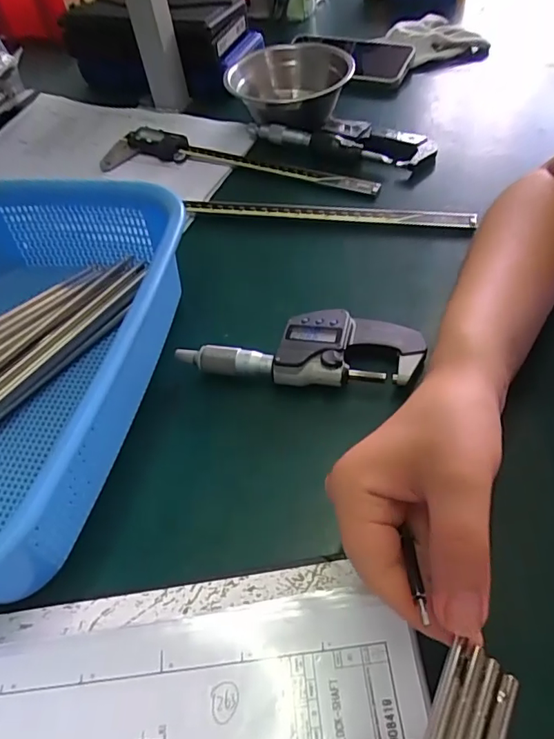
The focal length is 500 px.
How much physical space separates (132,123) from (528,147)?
40.4 cm

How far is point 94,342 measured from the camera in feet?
1.180

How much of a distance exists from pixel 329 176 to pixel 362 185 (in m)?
0.033

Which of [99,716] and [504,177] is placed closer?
[99,716]

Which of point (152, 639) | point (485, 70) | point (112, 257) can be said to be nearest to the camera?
point (152, 639)

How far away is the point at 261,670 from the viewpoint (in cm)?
20.8

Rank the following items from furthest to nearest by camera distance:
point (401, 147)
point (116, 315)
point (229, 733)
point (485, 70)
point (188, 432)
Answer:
point (485, 70)
point (401, 147)
point (116, 315)
point (188, 432)
point (229, 733)

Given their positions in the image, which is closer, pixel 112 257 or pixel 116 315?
pixel 116 315

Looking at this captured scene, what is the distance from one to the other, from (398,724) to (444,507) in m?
0.089

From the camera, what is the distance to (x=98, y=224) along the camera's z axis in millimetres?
384

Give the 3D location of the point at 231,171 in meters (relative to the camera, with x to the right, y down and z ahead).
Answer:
(-0.042, -0.188, 0.484)

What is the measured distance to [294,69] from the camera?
0.541m

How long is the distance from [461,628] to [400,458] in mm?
62

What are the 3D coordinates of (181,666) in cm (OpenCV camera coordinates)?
(-4.0, 12.5, 21.2)

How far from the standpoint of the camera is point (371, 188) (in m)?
0.441

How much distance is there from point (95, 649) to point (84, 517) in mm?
75

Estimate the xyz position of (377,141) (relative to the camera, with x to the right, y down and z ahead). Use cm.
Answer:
(9.4, -21.2, 46.8)

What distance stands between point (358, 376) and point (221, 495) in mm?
109

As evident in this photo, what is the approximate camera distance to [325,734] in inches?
7.57

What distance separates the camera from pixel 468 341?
8.90 inches

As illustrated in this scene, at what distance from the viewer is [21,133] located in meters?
0.550

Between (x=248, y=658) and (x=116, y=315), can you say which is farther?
(x=116, y=315)

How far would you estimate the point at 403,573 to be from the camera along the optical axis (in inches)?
7.53
